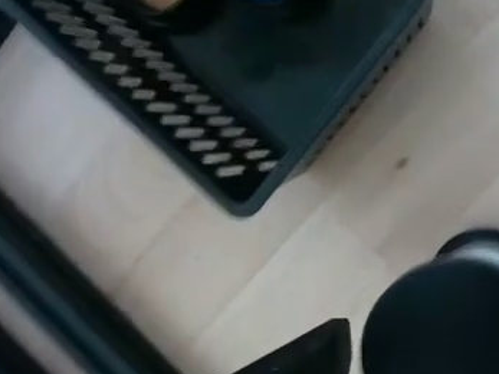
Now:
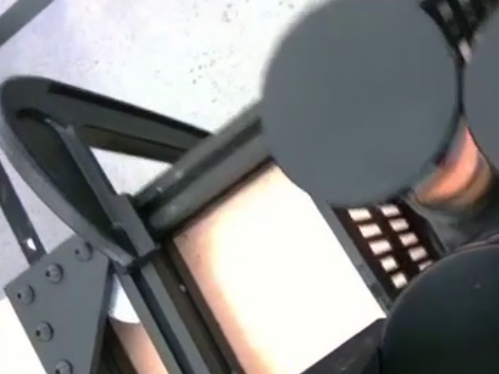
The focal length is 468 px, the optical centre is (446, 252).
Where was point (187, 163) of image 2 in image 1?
out of view
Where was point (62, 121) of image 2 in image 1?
out of view
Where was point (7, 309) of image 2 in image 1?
out of view
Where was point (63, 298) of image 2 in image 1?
out of view
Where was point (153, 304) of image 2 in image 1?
out of view
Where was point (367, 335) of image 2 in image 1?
on the gripper
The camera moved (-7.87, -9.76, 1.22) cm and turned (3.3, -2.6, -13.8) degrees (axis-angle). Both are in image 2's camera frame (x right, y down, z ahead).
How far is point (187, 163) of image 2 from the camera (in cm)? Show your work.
In image 1: out of view, so can't triangulate
Estimated depth: about 20.0 cm
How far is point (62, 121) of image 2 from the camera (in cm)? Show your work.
In image 1: out of view, so can't triangulate
Estimated depth: about 20.7 cm
